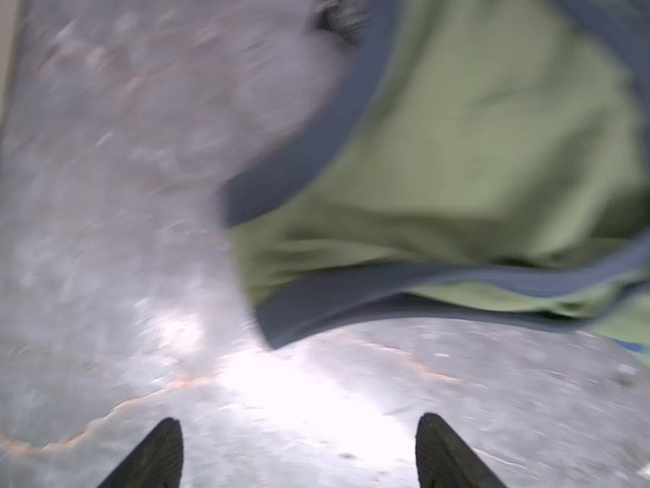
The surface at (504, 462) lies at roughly 18.3 cm from the camera.
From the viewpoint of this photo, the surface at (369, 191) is 16.0 cm away.
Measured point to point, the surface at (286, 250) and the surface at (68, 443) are 13.6 cm apart.
